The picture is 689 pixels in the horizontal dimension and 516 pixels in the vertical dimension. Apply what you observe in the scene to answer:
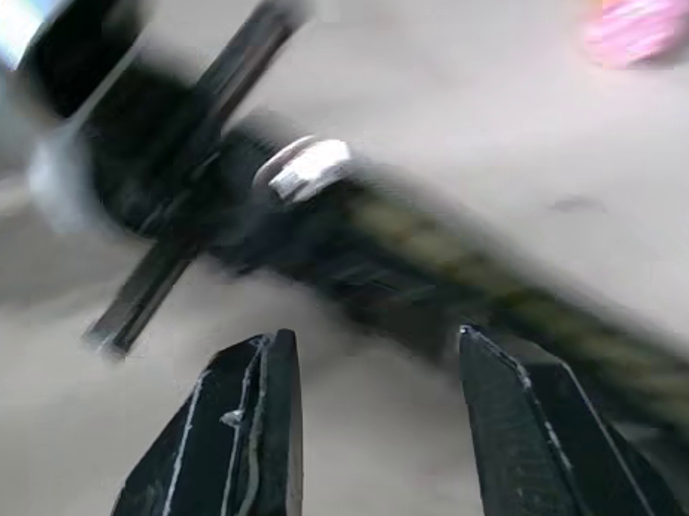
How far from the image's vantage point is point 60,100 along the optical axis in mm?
138

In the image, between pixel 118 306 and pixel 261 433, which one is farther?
pixel 118 306

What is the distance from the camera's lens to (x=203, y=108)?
0.523 feet

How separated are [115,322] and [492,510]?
128 millimetres

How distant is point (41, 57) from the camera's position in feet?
0.392

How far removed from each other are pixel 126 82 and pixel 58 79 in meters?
0.030

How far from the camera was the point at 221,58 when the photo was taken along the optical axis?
168 mm

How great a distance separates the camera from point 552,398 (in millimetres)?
72

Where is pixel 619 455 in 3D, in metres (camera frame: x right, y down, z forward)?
(0.031, 0.022, 0.066)

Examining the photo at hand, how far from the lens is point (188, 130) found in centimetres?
15.8

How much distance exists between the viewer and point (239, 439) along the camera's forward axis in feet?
0.213

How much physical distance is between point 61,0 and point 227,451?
3.89 inches

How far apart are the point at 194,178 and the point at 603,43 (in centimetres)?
36.9

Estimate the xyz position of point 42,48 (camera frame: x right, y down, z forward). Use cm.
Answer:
(-6.2, -4.3, 11.8)

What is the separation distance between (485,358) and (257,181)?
0.093m

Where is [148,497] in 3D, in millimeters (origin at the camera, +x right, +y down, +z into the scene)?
(-21, 26, 62)

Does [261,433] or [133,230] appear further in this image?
[133,230]

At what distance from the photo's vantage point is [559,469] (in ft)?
0.206

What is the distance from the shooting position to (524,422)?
0.235 feet
